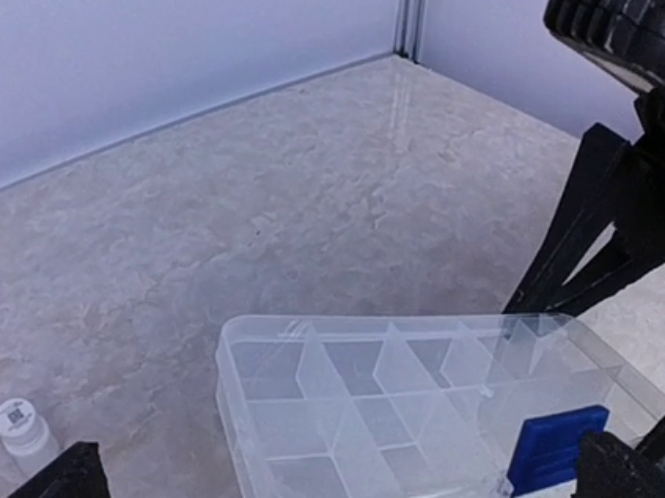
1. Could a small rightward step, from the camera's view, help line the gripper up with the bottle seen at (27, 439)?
No.
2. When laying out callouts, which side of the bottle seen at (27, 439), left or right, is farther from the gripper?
Left.
